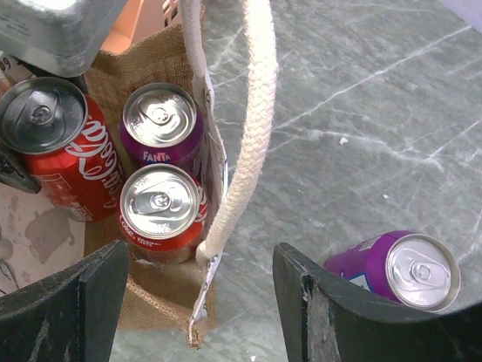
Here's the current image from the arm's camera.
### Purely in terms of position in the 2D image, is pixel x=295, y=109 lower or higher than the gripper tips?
Higher.

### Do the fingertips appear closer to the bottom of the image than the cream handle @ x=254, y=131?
Yes.

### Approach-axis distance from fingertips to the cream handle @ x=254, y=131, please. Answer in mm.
17 millimeters.

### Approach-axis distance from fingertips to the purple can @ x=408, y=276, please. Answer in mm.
31 millimeters.

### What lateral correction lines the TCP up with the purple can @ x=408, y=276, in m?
0.139 meters to the right.

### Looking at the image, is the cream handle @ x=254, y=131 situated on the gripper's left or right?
Right.

